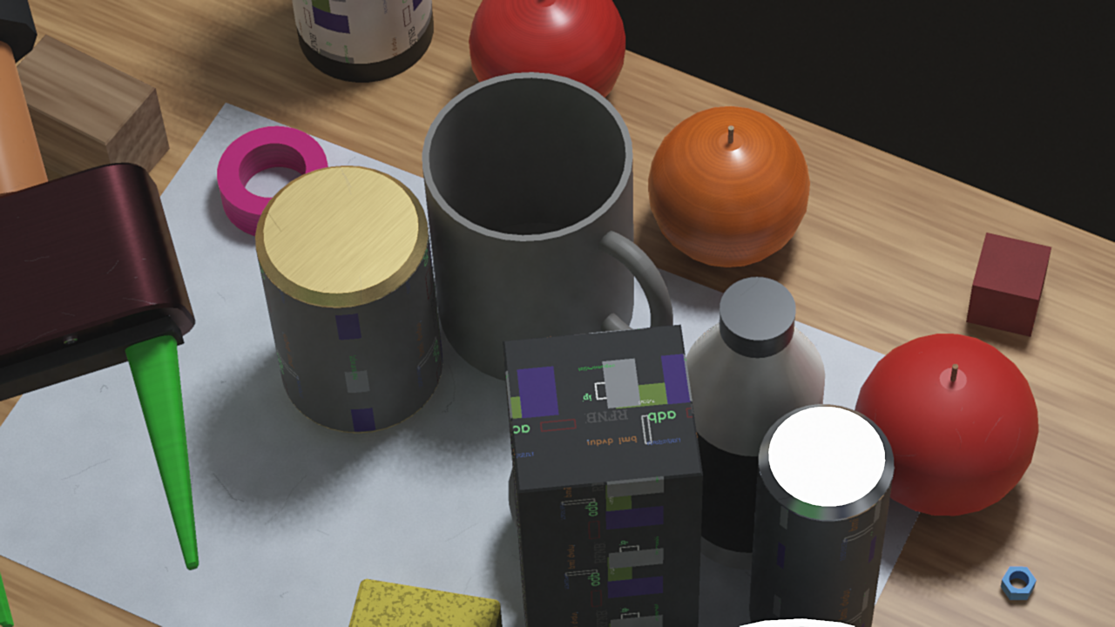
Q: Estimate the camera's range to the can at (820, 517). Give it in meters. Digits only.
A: 1.10
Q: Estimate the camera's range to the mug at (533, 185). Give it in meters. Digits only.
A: 1.31
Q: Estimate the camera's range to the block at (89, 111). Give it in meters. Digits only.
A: 1.32
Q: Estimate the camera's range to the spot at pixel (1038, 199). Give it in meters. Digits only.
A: 1.76
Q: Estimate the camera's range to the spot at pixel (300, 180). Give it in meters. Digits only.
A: 1.22
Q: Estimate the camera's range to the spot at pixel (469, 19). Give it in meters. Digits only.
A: 1.41
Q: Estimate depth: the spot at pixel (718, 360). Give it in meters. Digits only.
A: 1.13
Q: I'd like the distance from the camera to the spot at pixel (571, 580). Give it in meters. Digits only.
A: 1.07
